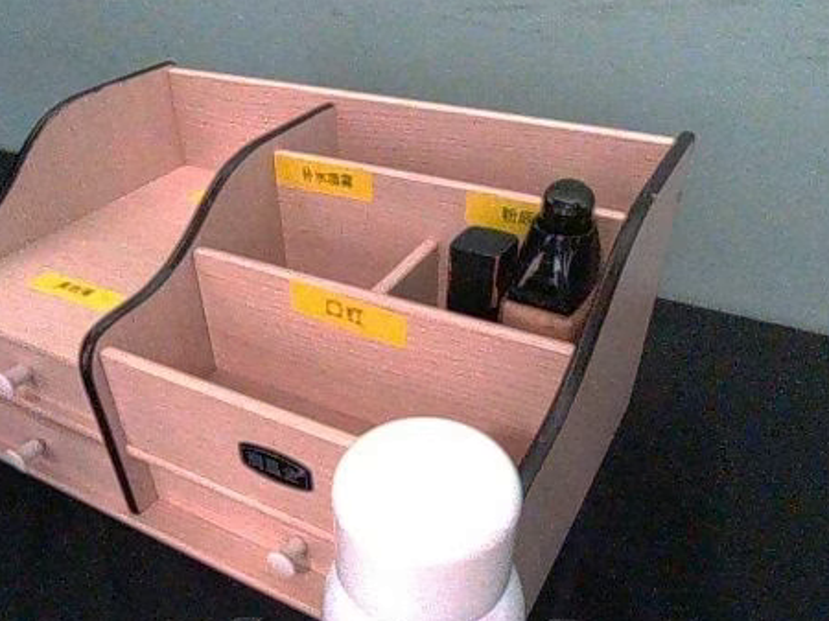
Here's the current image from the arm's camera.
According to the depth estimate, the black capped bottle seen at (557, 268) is 239 mm from the camera.
